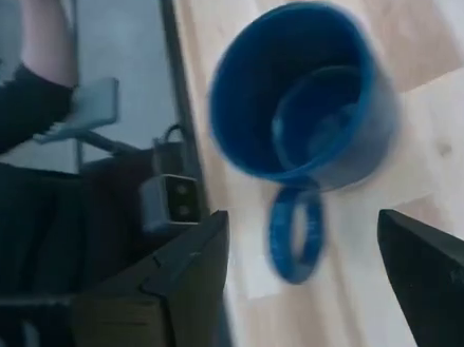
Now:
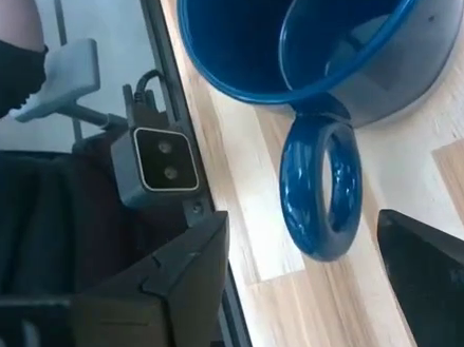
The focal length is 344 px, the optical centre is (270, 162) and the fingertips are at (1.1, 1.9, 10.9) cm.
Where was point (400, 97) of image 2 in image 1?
[355, 174]
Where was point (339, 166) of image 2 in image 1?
[310, 219]
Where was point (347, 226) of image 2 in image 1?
[312, 262]
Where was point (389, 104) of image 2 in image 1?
[348, 179]
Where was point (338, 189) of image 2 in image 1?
[308, 235]
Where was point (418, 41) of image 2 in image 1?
[368, 140]
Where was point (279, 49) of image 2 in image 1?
[272, 133]
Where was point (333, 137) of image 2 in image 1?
[308, 199]
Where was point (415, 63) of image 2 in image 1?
[366, 154]
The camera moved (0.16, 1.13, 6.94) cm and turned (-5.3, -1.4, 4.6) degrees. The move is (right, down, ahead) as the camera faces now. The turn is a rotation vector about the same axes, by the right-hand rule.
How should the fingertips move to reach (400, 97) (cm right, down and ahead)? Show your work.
In image 1: (355, 174)
Lens distortion: small
Without the rotation = (355, 174) rotated by (5.3, 1.4, -4.6) degrees = (364, 135)
Disparity in y = 135 - 97 = 38 px
Pixels from centre = 135 - 162 = -27 px
Depth = (focal length * move down - pixels from centre * move ahead) / disparity = (344 * 1.13 - (-27) * 6.94) / 38 = (388.72 - (-187.38)) / 38 = 576.1 / 38 = 15.2 cm
Right of the camera = (x - centre x) * depth / focal length = (400 - 270) * 15.2 / 344 = 5.7 cm
Down from the camera = (y - centre y) * depth / focal length = (97 - 162) * 15.2 / 344 = -2.9 cm
Offset = (right, down, depth) - fingertips = (5.7, -2.9, 15.2) - (1.1, 1.9, 10.9) = (4.6, -4.8, 4.3) cm
Between the fingers? no
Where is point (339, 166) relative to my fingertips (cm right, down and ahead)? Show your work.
In image 1: (310, 219)
Lens distortion: small
Without the rotation = (310, 219) rotated by (5.3, 1.4, -4.6) degrees = (321, 183)
Disparity in x = 321 - 339 = -18 px
Pixels from centre = 321 - 270 = 51 px
Depth = (focal length * move right - pixels from centre * move ahead) / disparity = (344 * 0.16 - 51 * 6.94) / (-18) = (55.04 - 353.94) / (-18) = -298.9 / (-18) = 16.6 cm
Right of the camera = (x - centre x) * depth / focal length = (339 - 270) * 16.6 / 344 = 3.3 cm
Down from the camera = (y - centre y) * depth / focal length = (166 - 162) * 16.6 / 344 = 0.2 cm
Offset = (right, down, depth) - fingertips = (3.3, 0.2, 16.6) - (1.1, 1.9, 10.9) = (2.2, -1.7, 5.7) cm
Between the fingers? no
